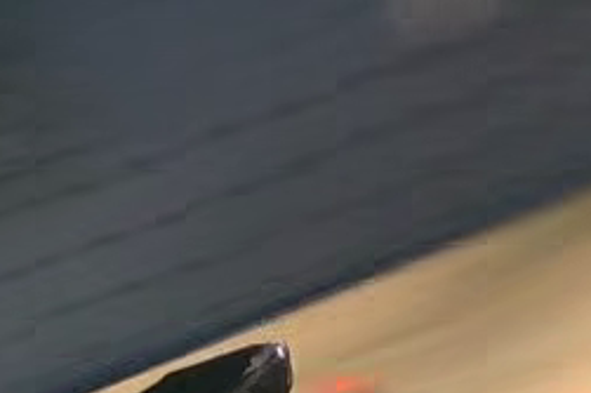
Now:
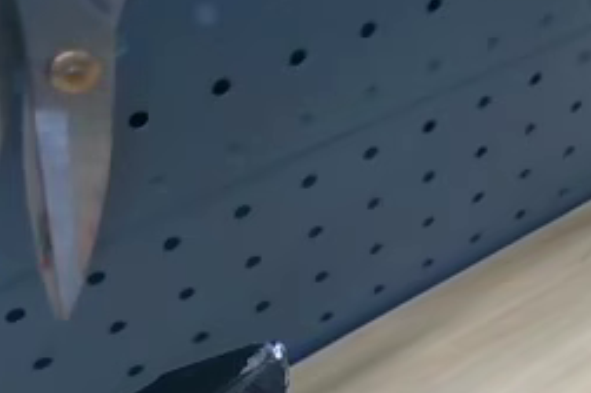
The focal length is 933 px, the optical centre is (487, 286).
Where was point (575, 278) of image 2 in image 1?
out of view
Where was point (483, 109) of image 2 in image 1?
out of view
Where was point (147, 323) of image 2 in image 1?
[456, 120]
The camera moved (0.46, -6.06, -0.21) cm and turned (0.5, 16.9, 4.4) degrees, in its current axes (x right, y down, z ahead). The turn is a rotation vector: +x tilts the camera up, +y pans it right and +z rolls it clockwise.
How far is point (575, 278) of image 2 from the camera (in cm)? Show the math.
Same point in image 1: out of view, so can't triangulate
Depth ~ 39.4 cm
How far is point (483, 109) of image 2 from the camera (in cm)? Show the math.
Same point in image 1: out of view, so can't triangulate
Depth ~ 33.3 cm
